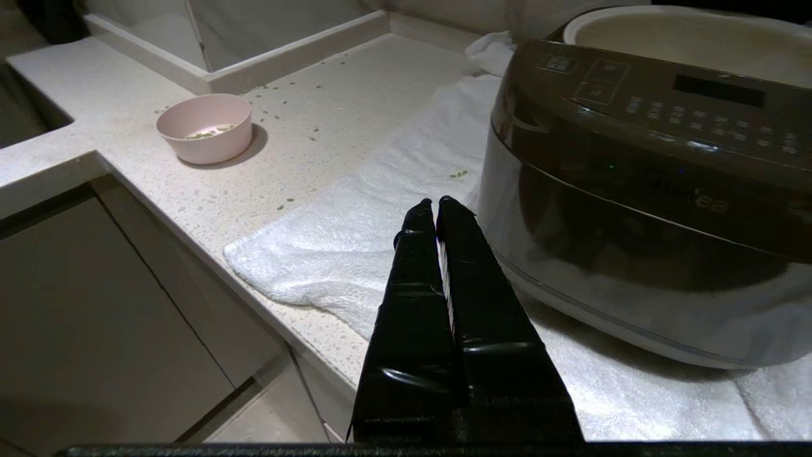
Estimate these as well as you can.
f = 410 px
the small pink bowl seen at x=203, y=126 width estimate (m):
0.119
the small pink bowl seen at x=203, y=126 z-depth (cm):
58.7
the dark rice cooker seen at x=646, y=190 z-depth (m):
0.209
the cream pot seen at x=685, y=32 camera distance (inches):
16.1
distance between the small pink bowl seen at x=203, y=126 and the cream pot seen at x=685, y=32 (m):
0.603
